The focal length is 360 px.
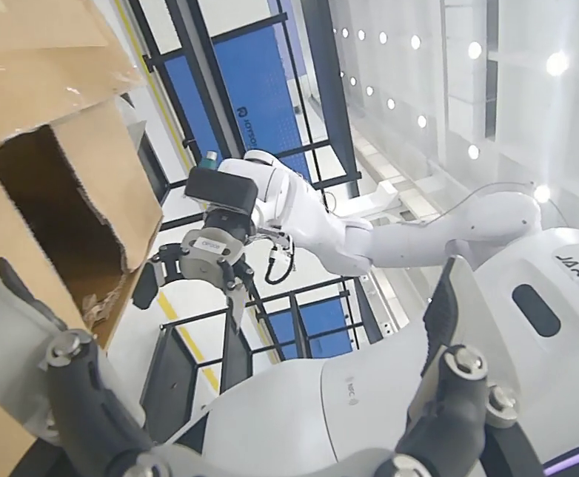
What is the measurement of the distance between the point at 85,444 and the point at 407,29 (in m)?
7.653

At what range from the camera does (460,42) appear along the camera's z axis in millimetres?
5822

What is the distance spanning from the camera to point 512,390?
8.3cm

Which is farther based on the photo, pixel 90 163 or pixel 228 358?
pixel 228 358

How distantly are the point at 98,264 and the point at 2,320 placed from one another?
22.5 cm

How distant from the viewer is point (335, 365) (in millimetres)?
489

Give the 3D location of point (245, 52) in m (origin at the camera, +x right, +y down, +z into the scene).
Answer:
(-0.343, -1.453, 2.748)

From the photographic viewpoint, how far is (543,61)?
514.0 centimetres

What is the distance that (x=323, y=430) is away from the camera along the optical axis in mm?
421

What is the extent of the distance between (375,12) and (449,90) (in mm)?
1924

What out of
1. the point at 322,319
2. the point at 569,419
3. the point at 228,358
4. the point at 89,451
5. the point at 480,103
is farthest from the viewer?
the point at 480,103

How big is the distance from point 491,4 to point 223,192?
267.60 inches

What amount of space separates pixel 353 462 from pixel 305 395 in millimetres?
435

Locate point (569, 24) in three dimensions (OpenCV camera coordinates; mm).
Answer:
(3784, -2903, 4701)

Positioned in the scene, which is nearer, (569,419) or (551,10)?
(569,419)

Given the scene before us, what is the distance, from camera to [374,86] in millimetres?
7014

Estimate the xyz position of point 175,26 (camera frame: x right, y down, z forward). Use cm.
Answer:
(-26.3, -49.2, 80.4)

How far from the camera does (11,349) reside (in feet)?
0.244

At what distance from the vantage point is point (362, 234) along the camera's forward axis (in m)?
0.623

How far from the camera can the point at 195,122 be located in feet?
9.873

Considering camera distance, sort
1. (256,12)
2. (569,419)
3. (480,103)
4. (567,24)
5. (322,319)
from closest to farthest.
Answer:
(569,419), (256,12), (322,319), (567,24), (480,103)

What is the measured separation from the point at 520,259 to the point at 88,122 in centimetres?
45.9

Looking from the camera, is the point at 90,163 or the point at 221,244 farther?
the point at 221,244
